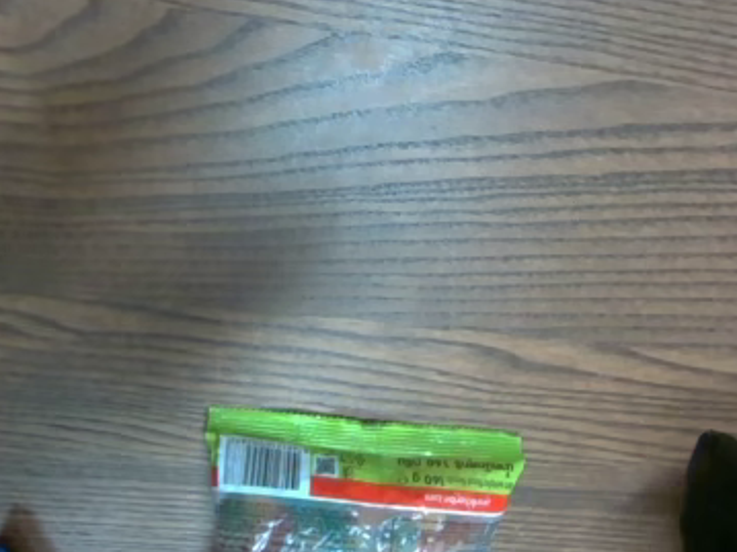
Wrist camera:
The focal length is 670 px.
Can u tell how long the barcode at (x=261, y=466) is
A) 0.4 centimeters
B) 1.7 centimeters
C) 0.8 centimeters
D) 3.6 centimeters
Answer: D
How wide does the hand have to open to take the barcode at (x=261, y=466)? In centimeters, please.
Answer: 2.0 centimeters
Range to the barcode at (x=261, y=466)?
A) 27.5 centimeters
B) 250.2 centimeters
C) 119.8 centimeters
D) 57.3 centimeters
Answer: A
